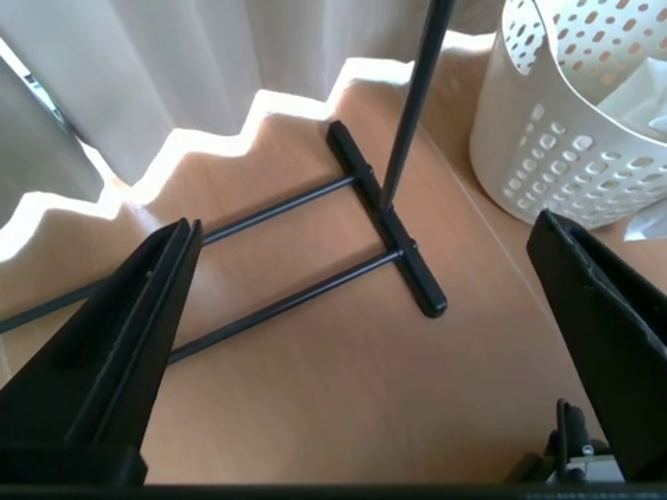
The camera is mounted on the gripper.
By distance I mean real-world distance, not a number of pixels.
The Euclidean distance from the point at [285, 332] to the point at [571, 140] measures 50.2 cm.
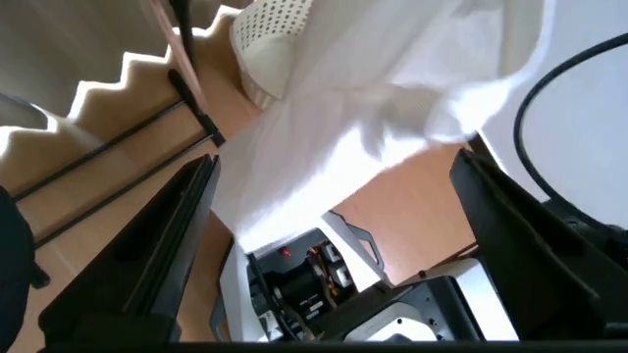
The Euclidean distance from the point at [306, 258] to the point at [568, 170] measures 108.8 cm.
